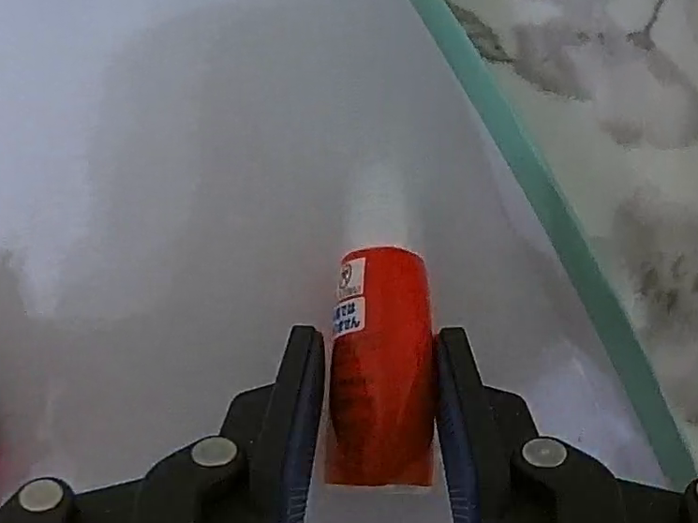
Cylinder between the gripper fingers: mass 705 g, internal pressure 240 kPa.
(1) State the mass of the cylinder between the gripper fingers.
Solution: The cylinder's mass is 705 g.
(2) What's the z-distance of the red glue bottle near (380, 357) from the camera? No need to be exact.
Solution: Estimated at 4 in.
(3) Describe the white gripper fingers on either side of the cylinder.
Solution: The gripper fingers are black, not white.
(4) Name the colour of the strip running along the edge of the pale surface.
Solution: Teal green.
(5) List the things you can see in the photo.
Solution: A labelled cylindrical object between two gripper fingers, a pale smooth surface with a coloured edge, and a stained, mottled surface beside it.
